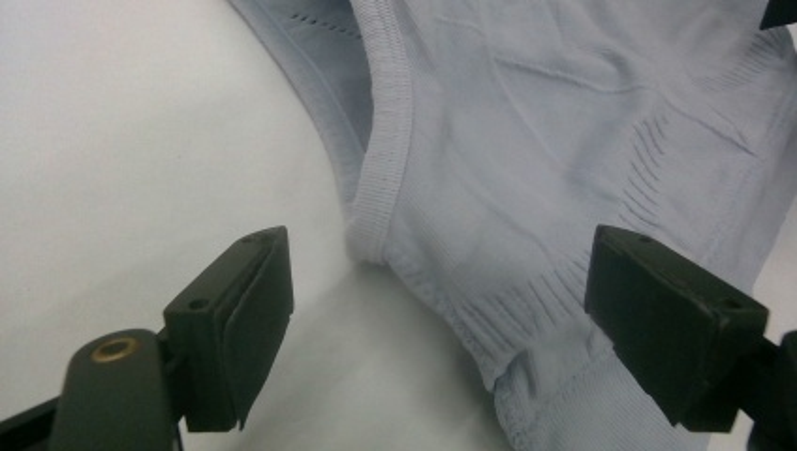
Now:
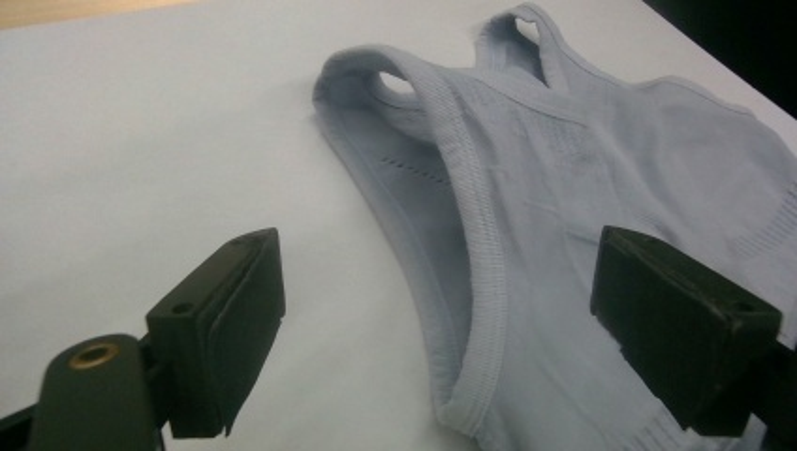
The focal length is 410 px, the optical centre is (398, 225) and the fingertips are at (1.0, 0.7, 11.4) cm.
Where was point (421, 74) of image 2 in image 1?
out of view
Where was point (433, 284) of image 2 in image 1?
[349, 135]
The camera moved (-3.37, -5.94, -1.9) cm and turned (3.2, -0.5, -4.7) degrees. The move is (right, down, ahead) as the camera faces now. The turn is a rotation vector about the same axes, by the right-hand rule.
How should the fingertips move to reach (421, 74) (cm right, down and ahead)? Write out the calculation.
Same point in image 1: out of view, so can't triangulate
Depth by eye ≈ 16.6 cm
Right of the camera = (x − centre x) × depth ÷ focal length = (421 − 398) × 16.6 ÷ 410 = 0.9 cm
Down from the camera = (y − centre y) × depth ÷ focal length = (74 − 225) × 16.6 ÷ 410 = -6.1 cm
From the fingertips = (right, down, depth) − fingertips = (0.9, -6.1, 16.6) − (1.0, 0.7, 11.4) = (-0.1, -6.8, 5.2) cm
Would closing now pinch that exact spot? no
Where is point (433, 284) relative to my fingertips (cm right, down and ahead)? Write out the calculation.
Same point in image 1: (349, 135)
Lens distortion: small
With the camera's turn undone = (349, 135) rotated by (-3.2, 0.5, 4.7) degrees = (360, 155)
Parallax in y = 155 − 284 = -129 px
Pixels from centre = 155 − 225 = -70 px
Depth = (focal length × move down − pixels from centre × move ahead) ÷ parallax = (410 × (-5.94) − (-70) × (-1.9)) ÷ (-129) = (-2435.4 − 133) ÷ (-129) = -2568.4 ÷ (-129) = 19.9 cm
Right of the camera = (x − centre x) × depth ÷ focal length = (433 − 398) × 19.9 ÷ 410 = 1.7 cm
Down from the camera = (y − centre y) × depth ÷ focal length = (284 − 225) × 19.9 ÷ 410 = 2.9 cm
From the fingertips = (right, down, depth) − fingertips = (1.7, 2.9, 19.9) − (1.0, 0.7, 11.4) = (0.7, 2.2, 8.5) cm
Would closing now pinch that exact spot? no
